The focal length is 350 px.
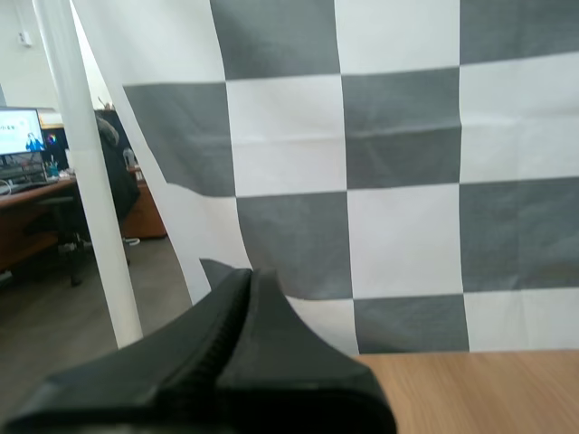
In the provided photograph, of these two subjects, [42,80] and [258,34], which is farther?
[42,80]

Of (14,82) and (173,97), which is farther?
(14,82)

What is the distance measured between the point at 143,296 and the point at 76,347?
0.485 meters

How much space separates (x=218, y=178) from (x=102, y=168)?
148 millimetres

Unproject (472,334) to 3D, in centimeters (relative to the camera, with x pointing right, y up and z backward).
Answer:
(24.5, -16.6, -48.5)

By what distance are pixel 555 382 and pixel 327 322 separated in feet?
0.938

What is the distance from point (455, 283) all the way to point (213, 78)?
0.432 metres

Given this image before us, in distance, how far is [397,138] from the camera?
1.529 ft

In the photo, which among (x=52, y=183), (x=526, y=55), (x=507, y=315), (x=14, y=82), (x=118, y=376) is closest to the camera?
(x=118, y=376)

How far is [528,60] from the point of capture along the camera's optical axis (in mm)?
436

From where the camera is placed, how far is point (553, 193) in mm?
465

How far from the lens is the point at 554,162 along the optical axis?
0.458m

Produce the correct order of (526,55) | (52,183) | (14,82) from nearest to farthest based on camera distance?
(526,55), (52,183), (14,82)

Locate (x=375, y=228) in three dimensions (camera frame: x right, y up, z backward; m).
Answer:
(0.112, -0.018, -0.496)

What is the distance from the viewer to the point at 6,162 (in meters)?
2.710

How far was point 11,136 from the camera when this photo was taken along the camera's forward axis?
2773 mm

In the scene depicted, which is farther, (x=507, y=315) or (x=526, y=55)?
(x=507, y=315)

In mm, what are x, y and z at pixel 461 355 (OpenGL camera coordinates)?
(227, -192, -477)

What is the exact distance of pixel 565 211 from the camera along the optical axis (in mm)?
464

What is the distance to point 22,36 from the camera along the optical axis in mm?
3336

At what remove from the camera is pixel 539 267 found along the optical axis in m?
0.478

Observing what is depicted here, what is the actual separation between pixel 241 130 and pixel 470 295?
39.1cm

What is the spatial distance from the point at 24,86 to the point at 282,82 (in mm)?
4094
